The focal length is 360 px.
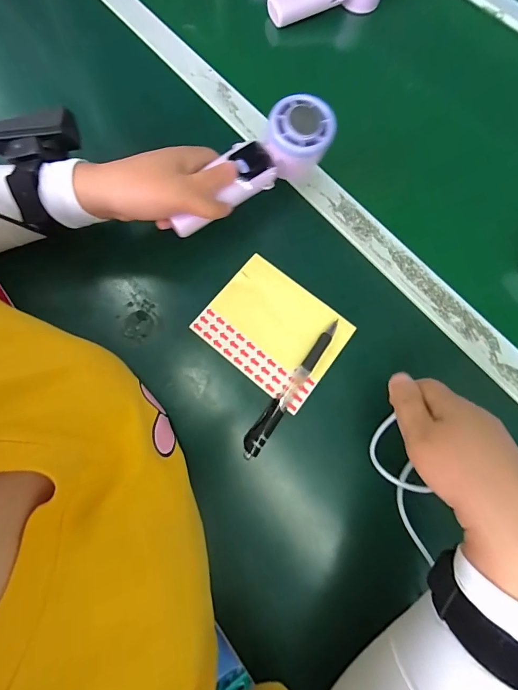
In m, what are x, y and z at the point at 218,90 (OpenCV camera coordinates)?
(-0.049, -0.316, 0.386)

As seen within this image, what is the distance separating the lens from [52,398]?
0.208m

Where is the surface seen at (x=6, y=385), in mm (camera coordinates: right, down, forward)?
(-139, 20, 192)

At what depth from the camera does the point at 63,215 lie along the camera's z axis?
26.5 cm

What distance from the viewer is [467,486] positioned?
0.228 m

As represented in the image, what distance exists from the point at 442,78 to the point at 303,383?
1.898 ft

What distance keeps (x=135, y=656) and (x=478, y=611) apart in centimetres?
16.6

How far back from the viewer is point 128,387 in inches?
10.00

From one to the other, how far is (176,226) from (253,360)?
137mm

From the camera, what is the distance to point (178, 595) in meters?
0.212

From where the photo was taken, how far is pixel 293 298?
0.345 m

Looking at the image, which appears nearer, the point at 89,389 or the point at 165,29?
the point at 89,389

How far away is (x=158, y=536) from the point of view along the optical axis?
0.710 ft

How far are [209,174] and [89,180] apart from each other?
0.095 metres

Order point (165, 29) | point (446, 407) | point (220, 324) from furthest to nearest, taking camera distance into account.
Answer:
point (165, 29) → point (220, 324) → point (446, 407)

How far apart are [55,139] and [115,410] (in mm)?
220

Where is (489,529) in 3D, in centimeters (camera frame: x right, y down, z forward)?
(11.9, 9.2, 21.7)

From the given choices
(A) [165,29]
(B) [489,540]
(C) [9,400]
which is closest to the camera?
(C) [9,400]

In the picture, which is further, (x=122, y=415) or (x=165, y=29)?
(x=165, y=29)

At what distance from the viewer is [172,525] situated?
0.229 m

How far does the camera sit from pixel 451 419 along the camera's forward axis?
25.5cm

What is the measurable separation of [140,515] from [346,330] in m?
0.226

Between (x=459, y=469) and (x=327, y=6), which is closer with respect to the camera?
(x=459, y=469)
